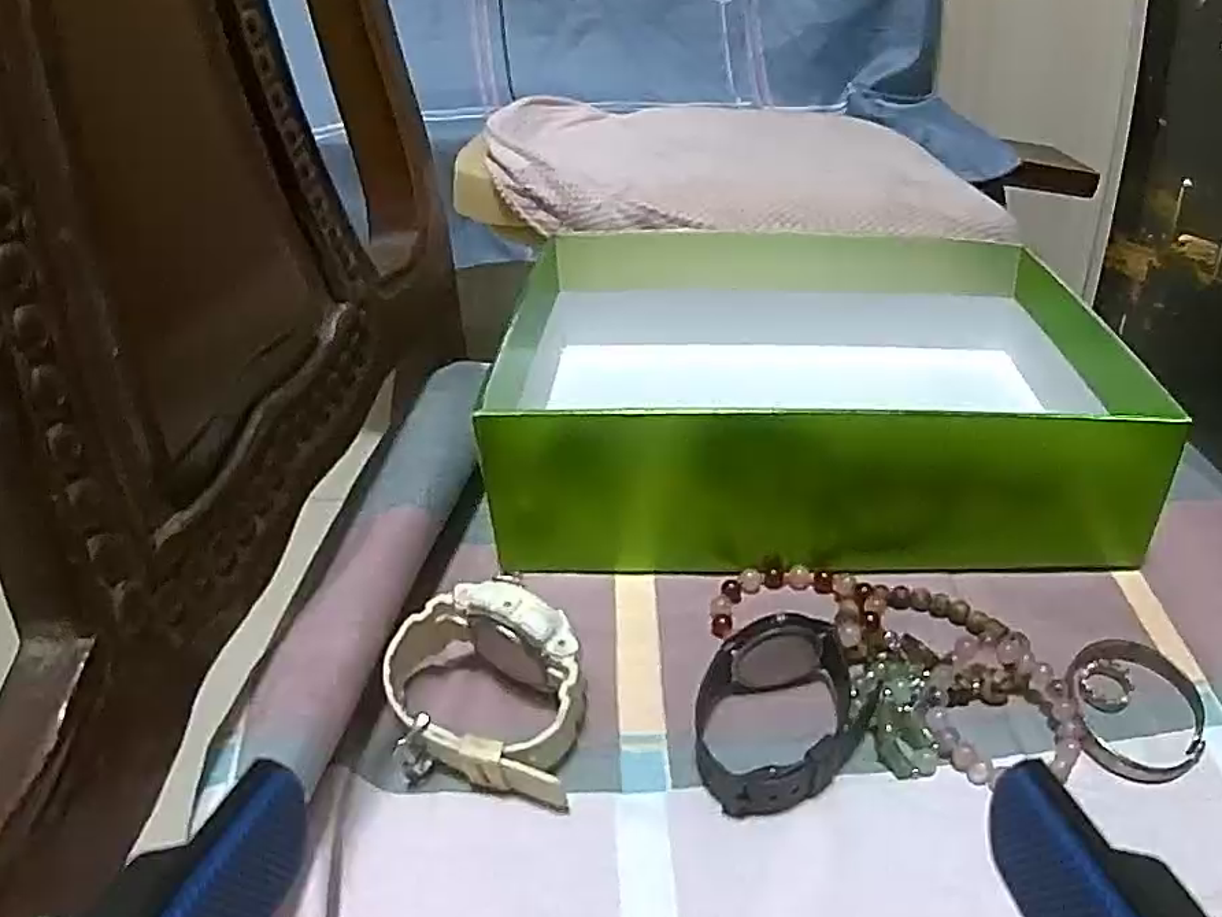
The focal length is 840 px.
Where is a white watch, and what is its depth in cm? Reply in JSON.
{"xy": [525, 640], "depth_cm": 26.0}
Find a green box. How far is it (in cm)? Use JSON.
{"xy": [610, 468], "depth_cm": 29.8}
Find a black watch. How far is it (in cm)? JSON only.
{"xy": [784, 647], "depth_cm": 27.0}
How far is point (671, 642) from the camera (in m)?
0.299
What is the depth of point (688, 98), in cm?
98.0
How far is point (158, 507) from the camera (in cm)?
19.2
